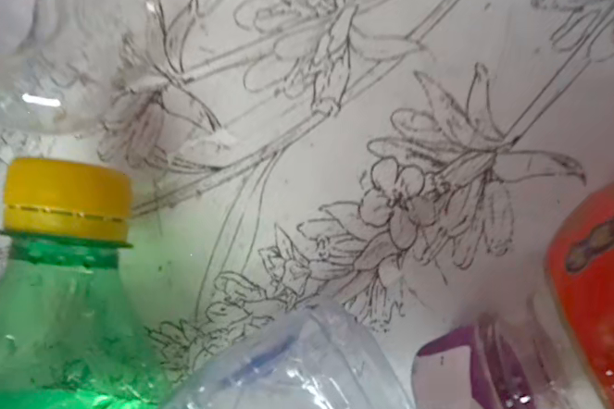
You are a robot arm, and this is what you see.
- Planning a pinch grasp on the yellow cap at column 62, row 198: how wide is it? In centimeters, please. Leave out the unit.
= 1.7
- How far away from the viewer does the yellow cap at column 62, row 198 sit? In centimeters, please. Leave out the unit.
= 15.1
